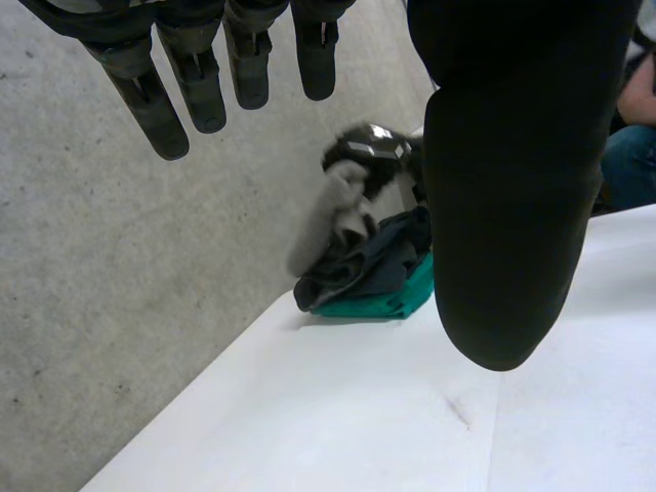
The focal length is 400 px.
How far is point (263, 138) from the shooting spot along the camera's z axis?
1.053 metres

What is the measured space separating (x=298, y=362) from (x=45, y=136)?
0.524 meters

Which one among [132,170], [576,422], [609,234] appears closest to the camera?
[576,422]

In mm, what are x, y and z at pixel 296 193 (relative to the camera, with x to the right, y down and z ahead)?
(-90, -156, 1120)

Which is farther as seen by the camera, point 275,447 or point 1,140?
point 1,140

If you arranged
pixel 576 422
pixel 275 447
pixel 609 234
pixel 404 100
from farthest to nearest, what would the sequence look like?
pixel 404 100
pixel 609 234
pixel 275 447
pixel 576 422

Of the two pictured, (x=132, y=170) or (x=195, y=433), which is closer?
(x=195, y=433)

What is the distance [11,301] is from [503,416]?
615mm

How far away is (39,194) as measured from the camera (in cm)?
59.4

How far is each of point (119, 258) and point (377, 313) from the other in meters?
0.436

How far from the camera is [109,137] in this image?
27.66 inches

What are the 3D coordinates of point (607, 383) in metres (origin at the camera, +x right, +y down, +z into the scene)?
(0.234, 0.113, 0.336)

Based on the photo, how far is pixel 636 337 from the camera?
367 mm

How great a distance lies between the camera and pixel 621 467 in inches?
10.62

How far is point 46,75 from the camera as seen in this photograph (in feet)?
2.100

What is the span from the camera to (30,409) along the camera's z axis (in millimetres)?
528

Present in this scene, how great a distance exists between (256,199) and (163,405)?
0.502m

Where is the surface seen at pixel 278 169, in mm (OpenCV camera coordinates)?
(-136, -214, 1078)

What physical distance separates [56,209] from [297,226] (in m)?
0.584

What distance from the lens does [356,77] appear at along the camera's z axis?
1.614m

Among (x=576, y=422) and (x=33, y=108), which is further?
(x=33, y=108)

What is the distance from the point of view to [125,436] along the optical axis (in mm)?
615

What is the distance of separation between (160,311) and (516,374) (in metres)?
0.579
